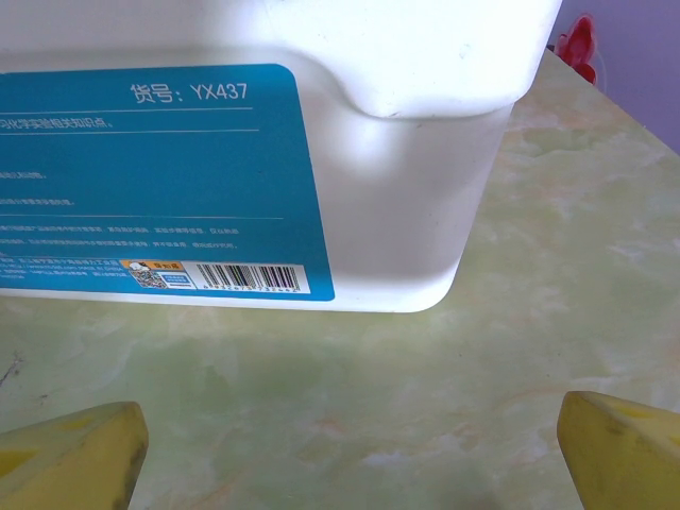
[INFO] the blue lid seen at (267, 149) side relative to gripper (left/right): Left.
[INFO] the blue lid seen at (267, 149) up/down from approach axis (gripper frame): 0.052m up.
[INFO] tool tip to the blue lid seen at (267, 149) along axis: 0.042m.
